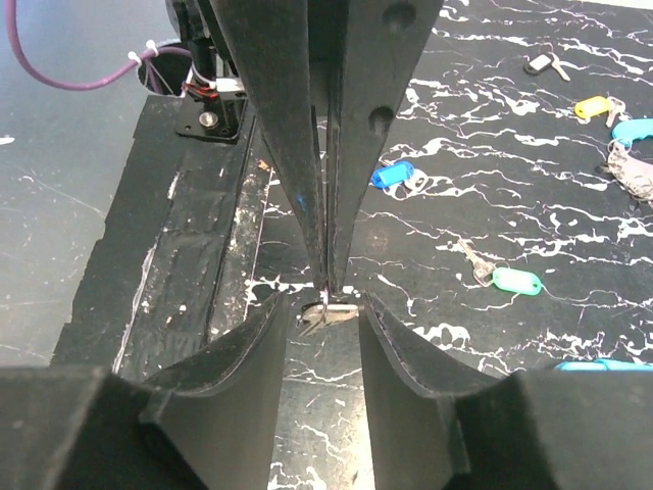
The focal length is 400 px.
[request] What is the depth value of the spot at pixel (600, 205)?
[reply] around 436 millimetres
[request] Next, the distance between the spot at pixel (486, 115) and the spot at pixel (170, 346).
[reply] around 431 millimetres
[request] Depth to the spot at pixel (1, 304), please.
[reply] around 345 millimetres
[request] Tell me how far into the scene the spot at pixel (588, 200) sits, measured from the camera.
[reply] around 437 millimetres
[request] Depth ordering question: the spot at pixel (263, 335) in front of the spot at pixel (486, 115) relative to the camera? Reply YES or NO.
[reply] YES
